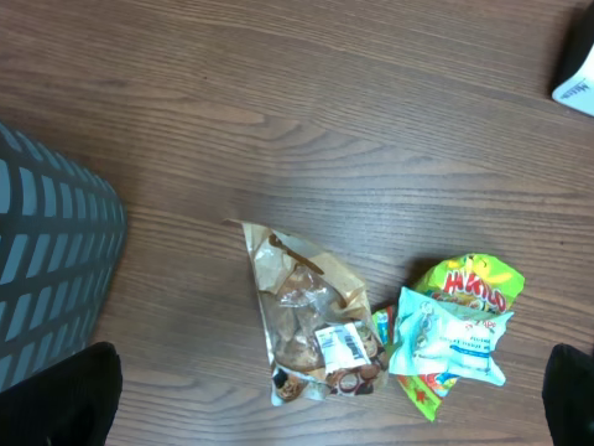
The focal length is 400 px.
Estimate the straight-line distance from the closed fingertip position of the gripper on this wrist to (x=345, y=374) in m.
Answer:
0.287

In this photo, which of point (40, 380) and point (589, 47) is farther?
point (589, 47)

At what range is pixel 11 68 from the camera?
0.430 meters

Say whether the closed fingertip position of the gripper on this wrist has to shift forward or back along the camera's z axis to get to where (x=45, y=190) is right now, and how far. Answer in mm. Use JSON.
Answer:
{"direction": "forward", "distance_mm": 135}

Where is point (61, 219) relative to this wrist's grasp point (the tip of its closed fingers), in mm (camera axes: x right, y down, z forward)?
(-146, -36, 153)

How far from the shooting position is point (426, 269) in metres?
0.431

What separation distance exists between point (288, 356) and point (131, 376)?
16.9cm

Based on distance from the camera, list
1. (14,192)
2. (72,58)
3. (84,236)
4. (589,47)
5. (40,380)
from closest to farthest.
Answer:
1. (40,380)
2. (14,192)
3. (84,236)
4. (589,47)
5. (72,58)

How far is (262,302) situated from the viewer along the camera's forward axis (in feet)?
1.295

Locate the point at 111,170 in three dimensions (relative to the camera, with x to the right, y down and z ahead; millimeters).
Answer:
(-190, -54, 429)

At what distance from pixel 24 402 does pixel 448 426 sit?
1.505 ft

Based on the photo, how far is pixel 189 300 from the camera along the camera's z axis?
426mm

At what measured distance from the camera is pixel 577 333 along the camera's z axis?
0.432m

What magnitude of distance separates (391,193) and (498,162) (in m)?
0.128

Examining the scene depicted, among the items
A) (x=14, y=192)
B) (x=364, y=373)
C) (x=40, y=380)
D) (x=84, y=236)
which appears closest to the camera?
(x=40, y=380)

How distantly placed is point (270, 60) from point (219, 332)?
0.965 ft

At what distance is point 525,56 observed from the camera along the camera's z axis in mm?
440

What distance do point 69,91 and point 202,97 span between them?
0.440 ft

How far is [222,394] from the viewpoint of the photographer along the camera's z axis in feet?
1.393

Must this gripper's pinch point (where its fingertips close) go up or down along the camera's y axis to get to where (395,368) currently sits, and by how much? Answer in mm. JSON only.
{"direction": "down", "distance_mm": 102}

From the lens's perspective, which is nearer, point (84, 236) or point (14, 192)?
point (14, 192)

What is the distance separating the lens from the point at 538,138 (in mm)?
438

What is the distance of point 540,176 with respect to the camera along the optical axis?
0.437 m

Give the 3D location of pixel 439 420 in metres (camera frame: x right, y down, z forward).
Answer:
(0.157, 0.217, 0.428)

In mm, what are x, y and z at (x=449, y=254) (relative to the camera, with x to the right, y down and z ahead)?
(169, 35, 432)

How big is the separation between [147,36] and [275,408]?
1.357ft
